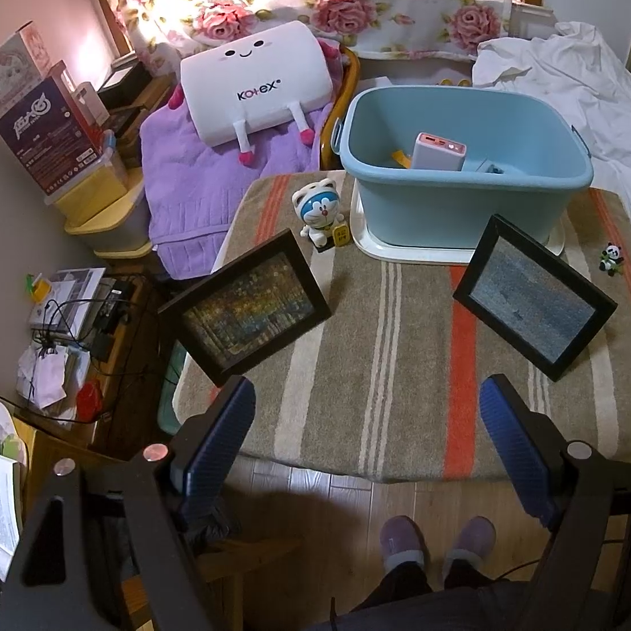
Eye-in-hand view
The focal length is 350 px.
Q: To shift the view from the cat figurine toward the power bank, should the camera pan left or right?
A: Right
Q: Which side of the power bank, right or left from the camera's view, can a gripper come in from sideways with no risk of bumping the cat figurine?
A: Right
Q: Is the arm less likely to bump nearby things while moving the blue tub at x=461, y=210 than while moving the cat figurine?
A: No
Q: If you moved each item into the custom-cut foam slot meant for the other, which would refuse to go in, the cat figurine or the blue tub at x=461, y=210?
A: The blue tub
